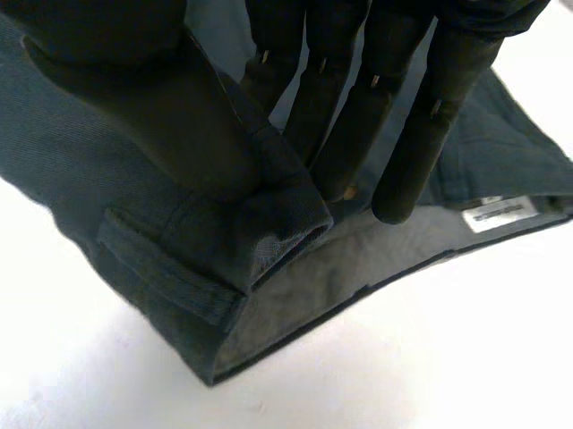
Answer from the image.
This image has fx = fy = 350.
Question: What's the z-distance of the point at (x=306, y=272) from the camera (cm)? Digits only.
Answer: 19

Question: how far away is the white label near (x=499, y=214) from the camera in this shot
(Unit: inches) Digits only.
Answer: 10

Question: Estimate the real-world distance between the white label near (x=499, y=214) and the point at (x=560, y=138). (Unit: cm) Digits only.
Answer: 18

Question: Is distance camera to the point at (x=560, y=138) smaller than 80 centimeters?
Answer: Yes

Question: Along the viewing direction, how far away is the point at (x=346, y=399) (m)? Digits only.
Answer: 0.16

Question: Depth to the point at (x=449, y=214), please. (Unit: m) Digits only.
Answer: 0.23

